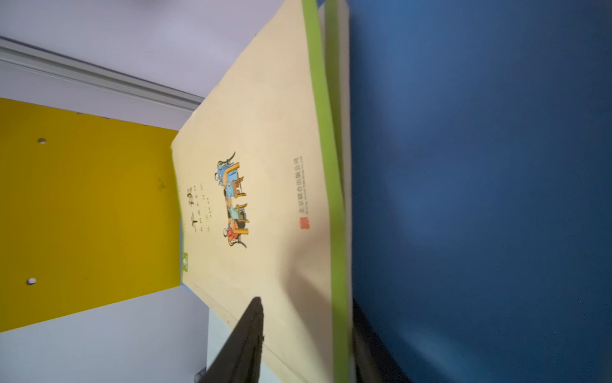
Q1. Pick the farther one: the point at (144, 21) or the point at (412, 45). Reply in plain English.
A1. The more distant is the point at (144, 21).

Q2. Tell me the distance from the camera to the point at (297, 281). Answer in cm. A rough figure will do. Reply in plain English.
A2. I'd estimate 10 cm.

Q3. From this vantage point, how far off is the point at (346, 222)? Answer in cm. A rough figure will do. Reply in plain English.
A3. Approximately 8 cm.

